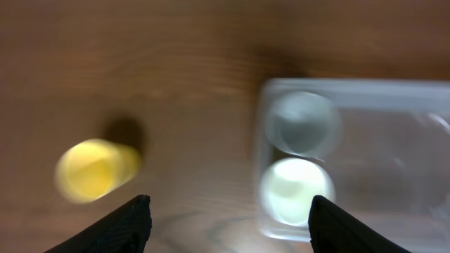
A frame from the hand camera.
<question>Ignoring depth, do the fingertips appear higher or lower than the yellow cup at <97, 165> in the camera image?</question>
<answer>lower</answer>
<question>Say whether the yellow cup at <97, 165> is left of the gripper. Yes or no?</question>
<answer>yes</answer>
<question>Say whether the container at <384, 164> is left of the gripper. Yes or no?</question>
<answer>no</answer>
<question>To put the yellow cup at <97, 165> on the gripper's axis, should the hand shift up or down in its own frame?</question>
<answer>down</answer>
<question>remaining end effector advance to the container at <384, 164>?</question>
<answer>~21.9 cm</answer>
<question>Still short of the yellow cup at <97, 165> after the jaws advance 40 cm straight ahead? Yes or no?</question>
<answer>no</answer>
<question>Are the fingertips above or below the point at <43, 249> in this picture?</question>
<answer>above</answer>
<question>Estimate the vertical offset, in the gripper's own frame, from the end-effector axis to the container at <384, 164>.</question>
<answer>down 13.2 cm</answer>
